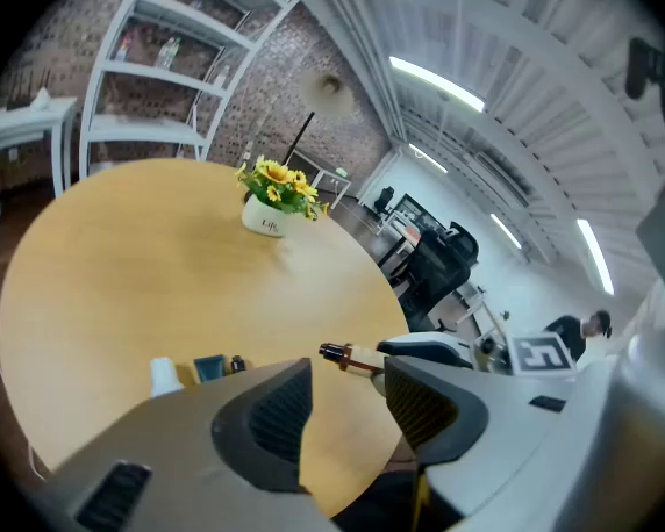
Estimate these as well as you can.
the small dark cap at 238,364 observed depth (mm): 193
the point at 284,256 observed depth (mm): 440
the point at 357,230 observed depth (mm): 3731
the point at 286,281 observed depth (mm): 382
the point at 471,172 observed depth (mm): 3142
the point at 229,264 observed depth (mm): 322
